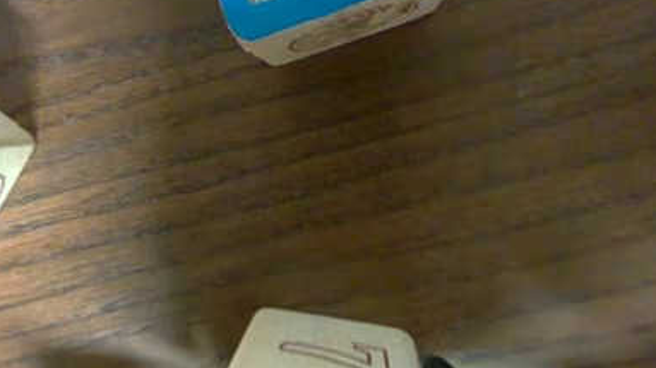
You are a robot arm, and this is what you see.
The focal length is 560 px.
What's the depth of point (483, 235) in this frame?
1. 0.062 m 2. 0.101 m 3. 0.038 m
2. 0.101 m
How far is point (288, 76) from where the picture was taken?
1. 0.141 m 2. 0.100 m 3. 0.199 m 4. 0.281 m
2. 0.100 m
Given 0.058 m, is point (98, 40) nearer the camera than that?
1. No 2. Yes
1. No
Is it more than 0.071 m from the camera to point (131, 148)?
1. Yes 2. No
1. Yes
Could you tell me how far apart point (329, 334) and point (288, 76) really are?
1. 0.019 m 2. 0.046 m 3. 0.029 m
2. 0.046 m
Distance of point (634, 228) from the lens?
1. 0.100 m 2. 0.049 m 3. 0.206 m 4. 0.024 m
1. 0.100 m
